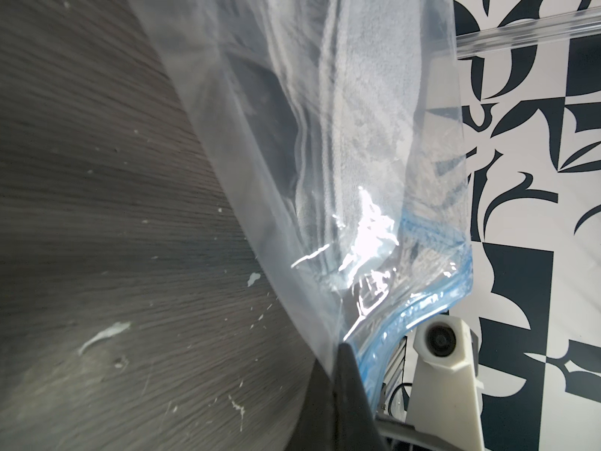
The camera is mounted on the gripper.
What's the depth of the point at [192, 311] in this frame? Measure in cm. 13.6 cm.
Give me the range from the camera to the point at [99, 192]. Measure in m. 0.100 m.
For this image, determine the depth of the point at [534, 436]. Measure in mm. 480 mm.
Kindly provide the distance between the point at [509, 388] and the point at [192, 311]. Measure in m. 0.698 m.
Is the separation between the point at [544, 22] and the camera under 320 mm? No.
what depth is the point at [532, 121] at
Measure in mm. 524 mm.
